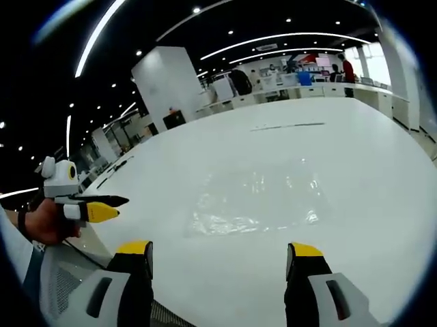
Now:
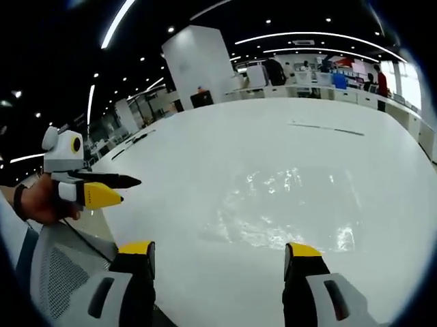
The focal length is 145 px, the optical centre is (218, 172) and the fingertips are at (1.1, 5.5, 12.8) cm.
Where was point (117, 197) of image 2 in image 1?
[114, 212]
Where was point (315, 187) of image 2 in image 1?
[281, 180]
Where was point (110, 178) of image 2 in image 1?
[103, 199]
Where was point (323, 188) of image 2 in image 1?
[289, 179]
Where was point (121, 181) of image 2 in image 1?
[113, 201]
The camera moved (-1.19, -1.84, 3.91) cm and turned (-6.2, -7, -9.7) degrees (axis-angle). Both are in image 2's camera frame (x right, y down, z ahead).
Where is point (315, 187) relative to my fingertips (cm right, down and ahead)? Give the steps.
In image 1: (281, 180)
Lens distortion: too large to triangulate
Estimated depth ≈ 20.6 cm
Right of the camera ≈ 16.3 cm
Down from the camera ≈ 2.6 cm
From the fingertips = (right, down, depth) − fingertips = (16.3, 2.6, 20.6) − (1.1, 5.5, 12.8) = (15.2, -2.9, 7.8) cm
Between the fingers? no
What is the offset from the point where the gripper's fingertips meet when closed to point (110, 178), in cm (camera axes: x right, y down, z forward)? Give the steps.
In image 1: (103, 199)
Lens distortion: too large to triangulate
Estimated depth ≈ 21.0 cm
Right of the camera ≈ -19.7 cm
Down from the camera ≈ 1.0 cm
From the fingertips = (right, down, depth) − fingertips = (-19.7, 1.0, 21.0) − (1.1, 5.5, 12.8) = (-20.8, -4.5, 8.2) cm
Between the fingers? no
